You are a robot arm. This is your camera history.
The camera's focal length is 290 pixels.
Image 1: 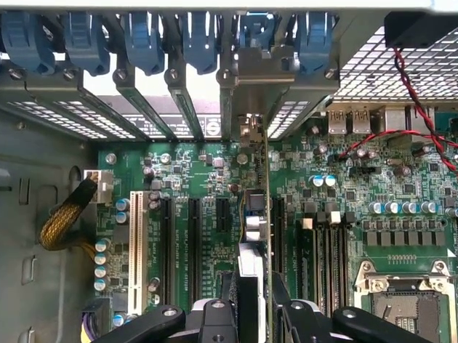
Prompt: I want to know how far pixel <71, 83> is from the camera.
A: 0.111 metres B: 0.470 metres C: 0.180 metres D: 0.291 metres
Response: A

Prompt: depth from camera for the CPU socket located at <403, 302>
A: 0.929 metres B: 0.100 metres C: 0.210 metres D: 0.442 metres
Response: C

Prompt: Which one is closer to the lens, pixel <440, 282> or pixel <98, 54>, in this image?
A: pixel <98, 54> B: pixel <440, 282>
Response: A

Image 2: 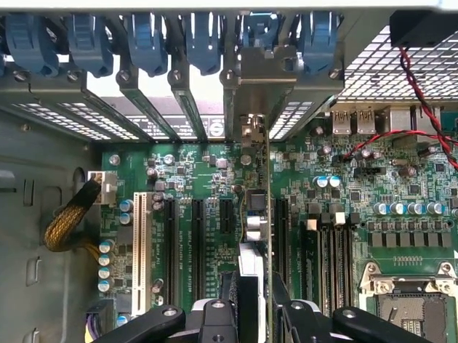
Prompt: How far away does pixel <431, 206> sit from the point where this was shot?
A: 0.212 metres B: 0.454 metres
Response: A

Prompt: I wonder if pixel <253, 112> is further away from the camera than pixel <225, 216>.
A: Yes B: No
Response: B

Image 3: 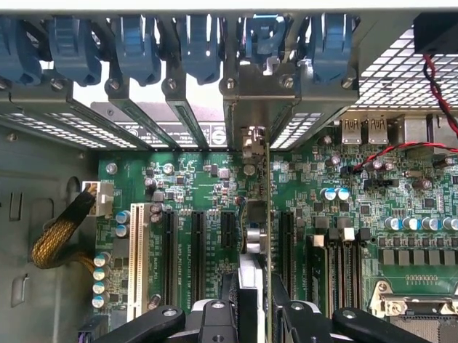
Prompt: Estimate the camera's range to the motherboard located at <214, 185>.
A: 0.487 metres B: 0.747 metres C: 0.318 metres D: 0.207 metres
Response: D

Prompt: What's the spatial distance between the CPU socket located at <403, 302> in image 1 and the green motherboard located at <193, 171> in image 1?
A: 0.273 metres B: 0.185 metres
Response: B

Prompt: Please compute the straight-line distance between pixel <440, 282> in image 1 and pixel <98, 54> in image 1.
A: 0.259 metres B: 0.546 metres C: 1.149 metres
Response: A

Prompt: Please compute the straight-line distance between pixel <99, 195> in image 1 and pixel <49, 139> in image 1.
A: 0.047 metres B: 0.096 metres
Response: A

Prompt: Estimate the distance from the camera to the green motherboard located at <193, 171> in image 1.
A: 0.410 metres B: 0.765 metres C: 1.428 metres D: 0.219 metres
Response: D

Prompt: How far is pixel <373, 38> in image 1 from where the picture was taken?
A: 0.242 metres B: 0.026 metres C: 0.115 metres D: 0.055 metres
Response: C

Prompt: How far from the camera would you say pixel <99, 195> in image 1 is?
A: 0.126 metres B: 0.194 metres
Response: B

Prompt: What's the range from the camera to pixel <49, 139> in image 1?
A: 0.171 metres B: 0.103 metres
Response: A

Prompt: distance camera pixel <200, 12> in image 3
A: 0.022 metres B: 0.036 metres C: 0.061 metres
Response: C

